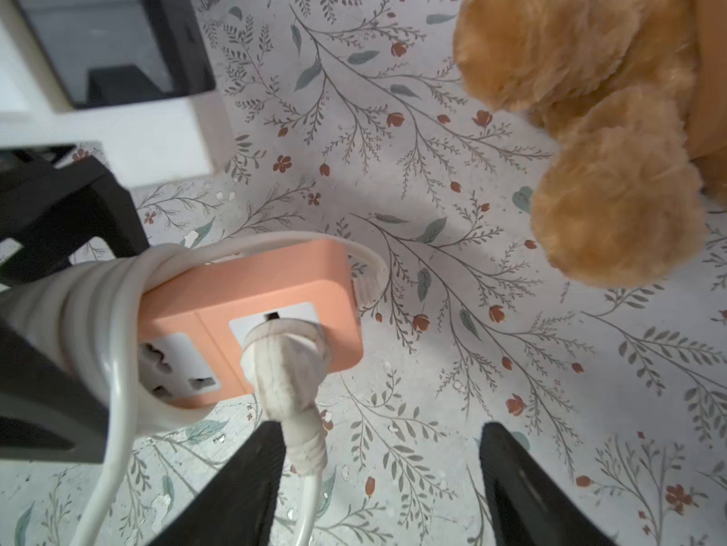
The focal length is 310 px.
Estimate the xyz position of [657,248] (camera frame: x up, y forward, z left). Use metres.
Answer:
(0.009, 0.115, -0.118)

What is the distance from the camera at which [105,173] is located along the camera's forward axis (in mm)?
144

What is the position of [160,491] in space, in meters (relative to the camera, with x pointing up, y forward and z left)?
(-0.139, 0.220, 0.138)

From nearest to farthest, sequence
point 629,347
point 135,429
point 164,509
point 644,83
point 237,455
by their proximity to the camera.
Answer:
point 237,455 → point 135,429 → point 644,83 → point 629,347 → point 164,509

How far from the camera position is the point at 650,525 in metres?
0.169

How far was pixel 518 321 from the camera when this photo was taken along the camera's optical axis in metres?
0.209

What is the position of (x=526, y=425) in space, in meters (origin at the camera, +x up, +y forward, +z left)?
(-0.091, 0.192, -0.106)

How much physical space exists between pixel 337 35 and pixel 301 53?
0.133ft

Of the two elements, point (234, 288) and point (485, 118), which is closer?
point (234, 288)

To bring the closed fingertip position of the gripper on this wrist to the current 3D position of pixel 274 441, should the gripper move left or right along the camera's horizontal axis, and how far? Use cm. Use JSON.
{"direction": "left", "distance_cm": 3.3}

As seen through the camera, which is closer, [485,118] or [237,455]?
[237,455]

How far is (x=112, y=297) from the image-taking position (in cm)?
11.4

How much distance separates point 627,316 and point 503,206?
109 mm

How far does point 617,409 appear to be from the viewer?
0.185 meters

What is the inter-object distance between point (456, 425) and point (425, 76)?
0.892 ft

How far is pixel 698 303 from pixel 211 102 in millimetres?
296

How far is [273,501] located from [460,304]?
6.46 inches

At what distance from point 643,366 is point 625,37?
0.598ft

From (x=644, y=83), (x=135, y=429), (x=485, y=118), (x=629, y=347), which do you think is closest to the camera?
(x=135, y=429)

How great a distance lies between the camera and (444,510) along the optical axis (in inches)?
7.43

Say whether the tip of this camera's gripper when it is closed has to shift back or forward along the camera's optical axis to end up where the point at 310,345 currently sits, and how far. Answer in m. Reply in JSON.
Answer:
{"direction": "forward", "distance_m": 0.025}

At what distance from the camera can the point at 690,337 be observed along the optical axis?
188mm

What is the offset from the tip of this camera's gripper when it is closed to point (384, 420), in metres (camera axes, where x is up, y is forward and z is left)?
(-0.044, 0.111, -0.008)

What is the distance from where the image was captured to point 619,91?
154 millimetres

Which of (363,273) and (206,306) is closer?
(206,306)

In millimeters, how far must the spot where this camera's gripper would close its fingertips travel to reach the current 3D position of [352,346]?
43

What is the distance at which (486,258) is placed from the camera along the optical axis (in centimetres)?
22.3
